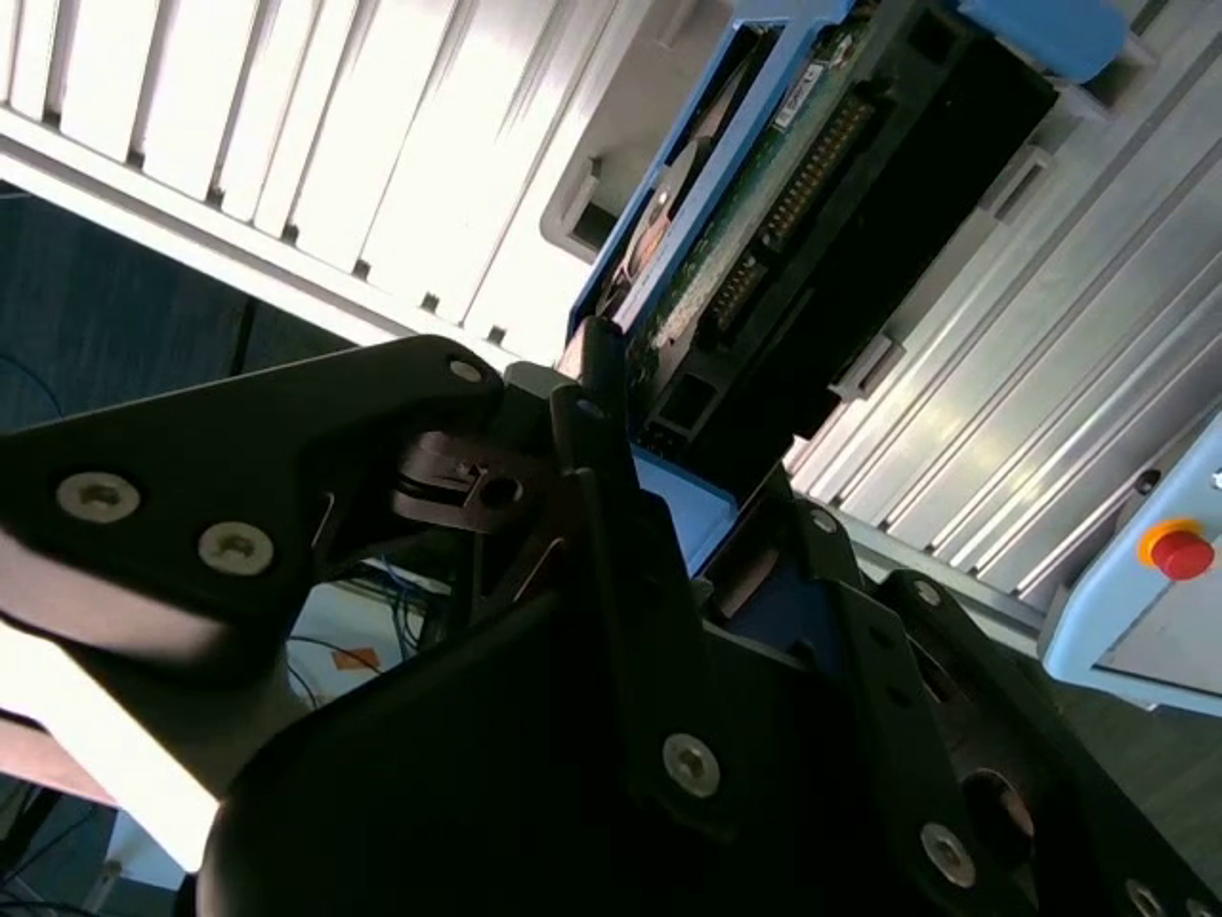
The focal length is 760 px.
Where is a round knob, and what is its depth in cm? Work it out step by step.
Position in the image: (1180, 553)
Edge pixels: (1164, 535), (1202, 573)
Size in the image = sqrt((1202 - 1164)^2 + (573 - 535)^2) = 54 px
Actual size: about 3.0 cm
Distance from the camera = focal length * actual size / size in the image = 760 * 3.0 / 54 = 42.2 cm
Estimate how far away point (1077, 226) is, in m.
0.397
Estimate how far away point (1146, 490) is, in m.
0.450
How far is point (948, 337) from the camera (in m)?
0.427
